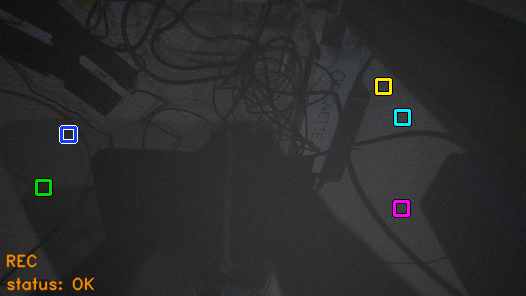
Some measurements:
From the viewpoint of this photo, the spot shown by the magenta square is 86 centimeters away.
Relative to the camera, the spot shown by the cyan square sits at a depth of 74 centimeters.
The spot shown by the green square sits 77 centimeters from the camera.
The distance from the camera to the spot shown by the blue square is 70 centimeters.
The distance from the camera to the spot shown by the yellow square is 70 centimeters.
